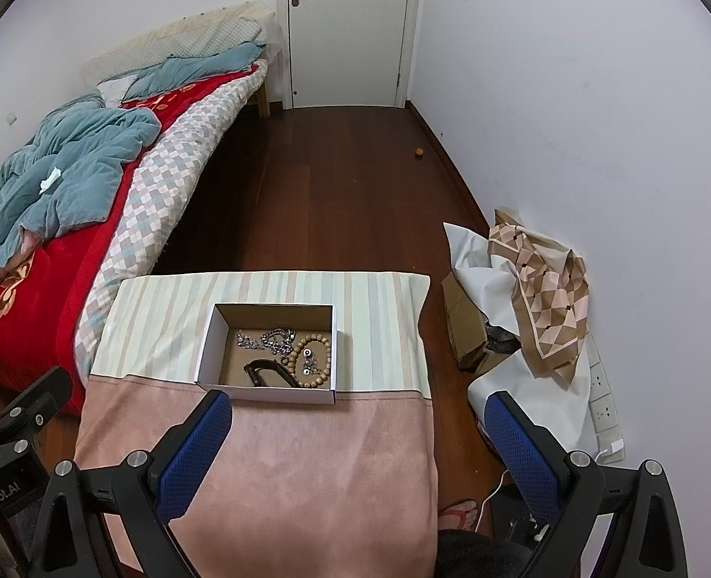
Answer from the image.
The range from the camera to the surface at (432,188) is 145 cm.
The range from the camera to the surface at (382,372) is 43 cm.
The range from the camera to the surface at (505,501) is 63 cm.
